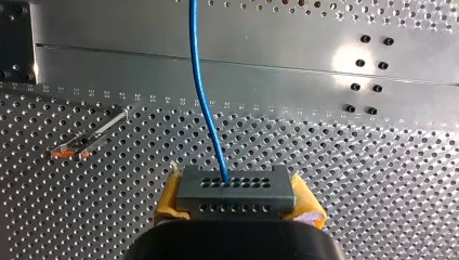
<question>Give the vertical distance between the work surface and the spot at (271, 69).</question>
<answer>0.0 centimetres</answer>
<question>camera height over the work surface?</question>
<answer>43.3 centimetres</answer>
